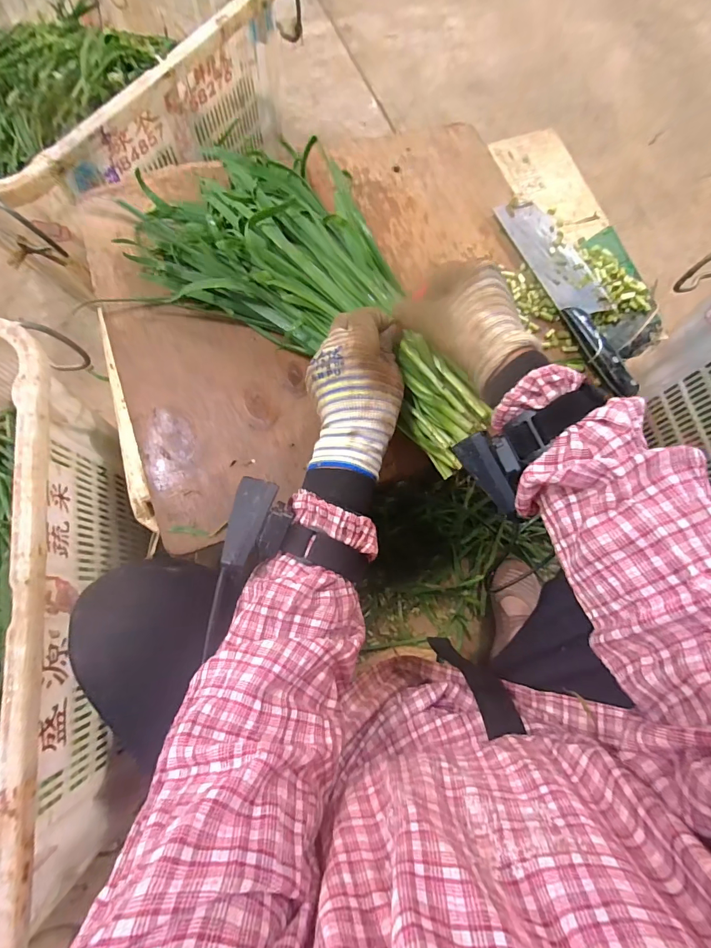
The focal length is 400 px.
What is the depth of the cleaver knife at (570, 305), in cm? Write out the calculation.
Opposite edges: (520, 203), (636, 393)
Actual size parallel to the image plane ≈ 25.5 cm
Size in pixels = sqrt((636 - 520)^2 + (393 - 203)^2) = 223 px
Distance from the camera = focal length * actual size / size in pixels = 400 * 25.5 / 223 = 45.7 cm
